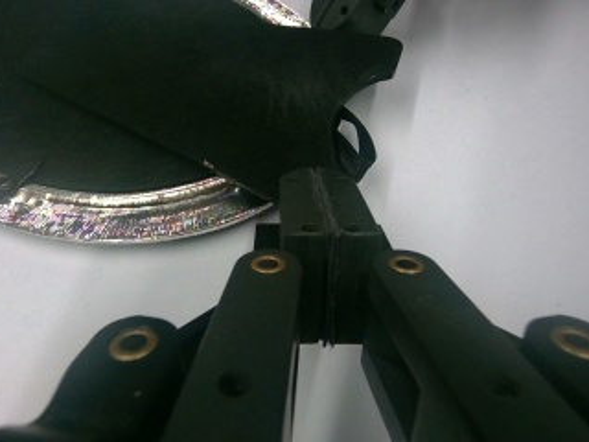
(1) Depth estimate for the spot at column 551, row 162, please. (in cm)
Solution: 12.8 cm
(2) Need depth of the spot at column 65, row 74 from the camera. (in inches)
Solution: 5.3 in
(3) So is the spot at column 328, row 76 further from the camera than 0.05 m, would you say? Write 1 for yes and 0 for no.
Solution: 1
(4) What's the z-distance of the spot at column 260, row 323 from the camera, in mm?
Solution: 61 mm
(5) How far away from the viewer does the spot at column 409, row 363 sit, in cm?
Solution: 6.2 cm
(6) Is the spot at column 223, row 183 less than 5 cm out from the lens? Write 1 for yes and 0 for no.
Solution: 0
